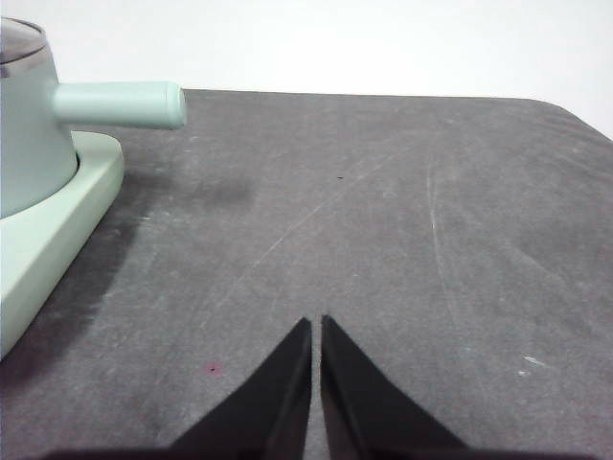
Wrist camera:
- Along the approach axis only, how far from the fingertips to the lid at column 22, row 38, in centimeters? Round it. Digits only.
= 20
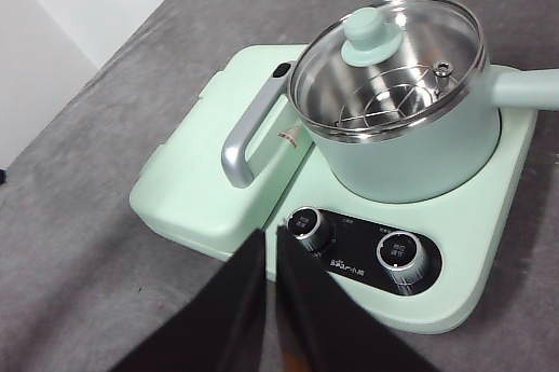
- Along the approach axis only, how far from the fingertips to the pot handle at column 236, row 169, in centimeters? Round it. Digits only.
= 29
